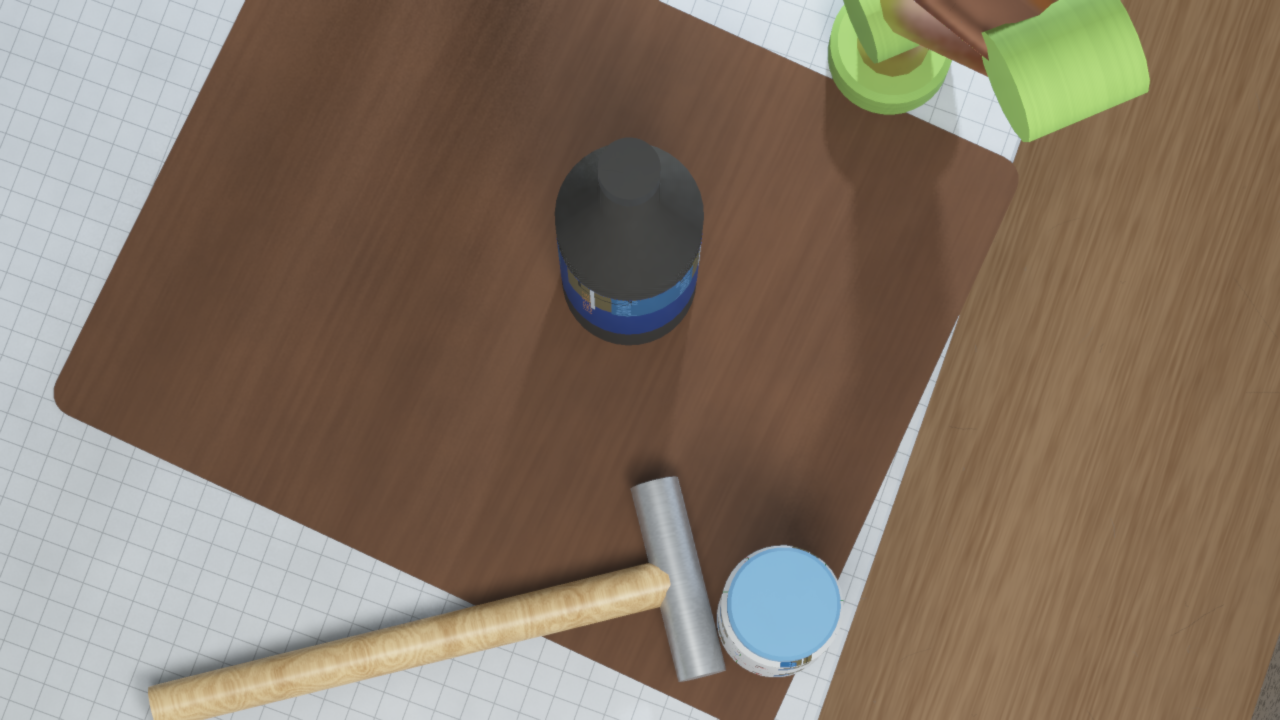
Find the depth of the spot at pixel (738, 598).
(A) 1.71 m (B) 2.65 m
(A) 1.71 m
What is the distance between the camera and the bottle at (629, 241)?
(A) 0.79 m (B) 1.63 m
(B) 1.63 m
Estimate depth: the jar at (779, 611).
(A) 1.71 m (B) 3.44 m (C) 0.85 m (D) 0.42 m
(A) 1.71 m
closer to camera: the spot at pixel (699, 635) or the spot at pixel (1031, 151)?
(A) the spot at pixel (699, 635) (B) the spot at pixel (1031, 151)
(A) the spot at pixel (699, 635)
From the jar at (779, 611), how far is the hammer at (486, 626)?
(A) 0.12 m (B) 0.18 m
(B) 0.18 m
